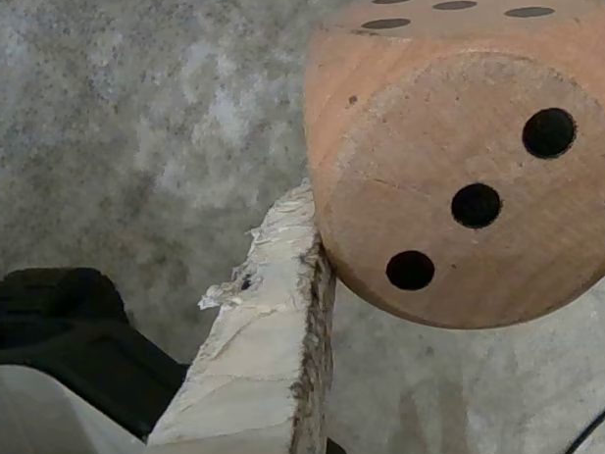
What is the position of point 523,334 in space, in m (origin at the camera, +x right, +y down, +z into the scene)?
(0.196, 0.096, 0.537)

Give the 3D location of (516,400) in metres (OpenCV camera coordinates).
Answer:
(0.193, 0.157, 0.545)

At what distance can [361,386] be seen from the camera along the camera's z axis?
57.7 centimetres

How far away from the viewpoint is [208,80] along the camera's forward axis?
56.5 cm

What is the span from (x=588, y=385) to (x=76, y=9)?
0.552m

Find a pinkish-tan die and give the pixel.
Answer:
(472,152)

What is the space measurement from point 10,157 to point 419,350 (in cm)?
40.4

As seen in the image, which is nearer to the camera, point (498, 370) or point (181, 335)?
point (498, 370)

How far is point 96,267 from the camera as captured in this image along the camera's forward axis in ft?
2.029

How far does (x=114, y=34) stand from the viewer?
57.8 cm

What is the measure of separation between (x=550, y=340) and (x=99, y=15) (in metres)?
0.479

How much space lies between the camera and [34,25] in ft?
1.948

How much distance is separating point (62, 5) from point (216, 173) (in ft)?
0.623

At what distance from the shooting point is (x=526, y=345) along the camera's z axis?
0.535m

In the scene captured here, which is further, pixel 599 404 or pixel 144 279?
pixel 144 279

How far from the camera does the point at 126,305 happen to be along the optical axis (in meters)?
0.618

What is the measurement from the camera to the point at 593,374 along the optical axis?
524 millimetres
